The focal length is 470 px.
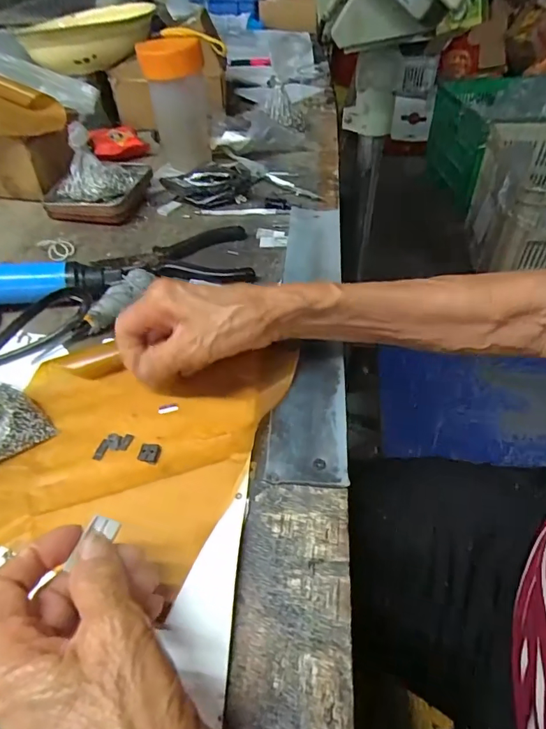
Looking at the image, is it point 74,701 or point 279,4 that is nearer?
point 74,701

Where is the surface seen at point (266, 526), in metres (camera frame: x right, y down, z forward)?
(-0.003, 0.093, 0.269)

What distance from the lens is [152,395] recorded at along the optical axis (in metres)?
0.336

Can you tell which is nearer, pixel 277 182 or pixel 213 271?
pixel 213 271

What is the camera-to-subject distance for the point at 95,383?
0.349m

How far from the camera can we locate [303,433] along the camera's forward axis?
1.000 ft

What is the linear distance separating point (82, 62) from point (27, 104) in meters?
0.158

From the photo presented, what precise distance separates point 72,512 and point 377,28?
56.2cm

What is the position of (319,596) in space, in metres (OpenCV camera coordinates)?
(0.024, 0.120, 0.241)

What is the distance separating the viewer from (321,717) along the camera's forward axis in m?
0.206

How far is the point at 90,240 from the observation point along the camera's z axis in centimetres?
49.7

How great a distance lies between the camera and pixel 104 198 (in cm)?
54.2

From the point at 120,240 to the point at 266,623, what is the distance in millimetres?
413

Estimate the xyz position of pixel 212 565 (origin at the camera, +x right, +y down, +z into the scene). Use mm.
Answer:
(-32, 106, 246)

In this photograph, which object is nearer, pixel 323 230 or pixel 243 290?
pixel 243 290

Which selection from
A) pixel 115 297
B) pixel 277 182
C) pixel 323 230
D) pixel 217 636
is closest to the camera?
pixel 217 636

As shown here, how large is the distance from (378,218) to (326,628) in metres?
1.800

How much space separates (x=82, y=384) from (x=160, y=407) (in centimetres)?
6.7

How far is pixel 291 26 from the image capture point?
1553 mm

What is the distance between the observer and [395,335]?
32.8cm

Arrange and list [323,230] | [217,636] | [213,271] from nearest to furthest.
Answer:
[217,636], [213,271], [323,230]

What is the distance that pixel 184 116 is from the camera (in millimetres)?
595

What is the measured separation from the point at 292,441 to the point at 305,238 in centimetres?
25.5
